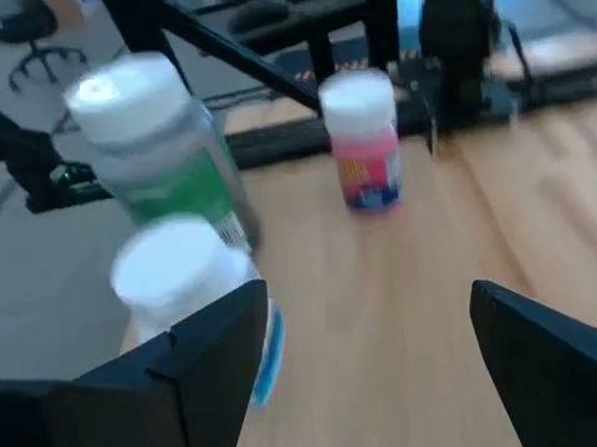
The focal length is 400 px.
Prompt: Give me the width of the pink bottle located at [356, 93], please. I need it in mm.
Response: 37

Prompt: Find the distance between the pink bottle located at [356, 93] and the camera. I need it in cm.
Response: 20.6

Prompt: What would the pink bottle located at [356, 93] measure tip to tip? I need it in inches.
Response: 3.2

